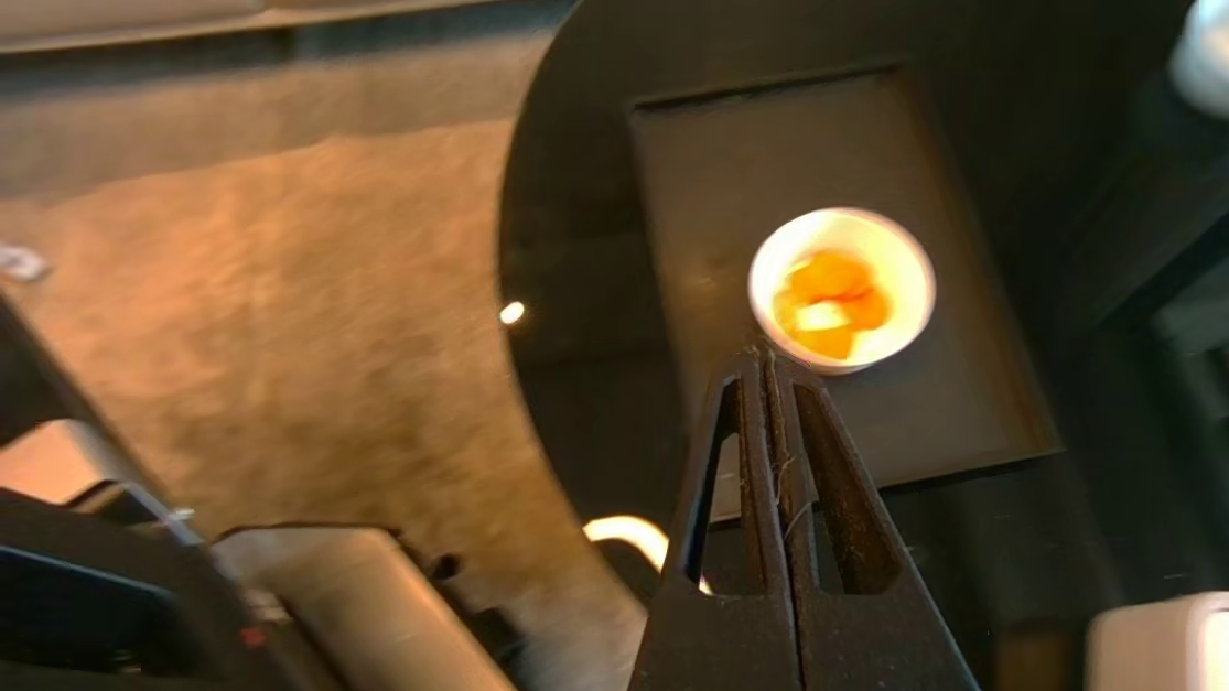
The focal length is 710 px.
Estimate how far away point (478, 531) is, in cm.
92.3
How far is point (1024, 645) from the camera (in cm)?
45.2
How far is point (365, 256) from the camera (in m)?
1.06
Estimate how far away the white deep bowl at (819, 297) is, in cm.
49.7
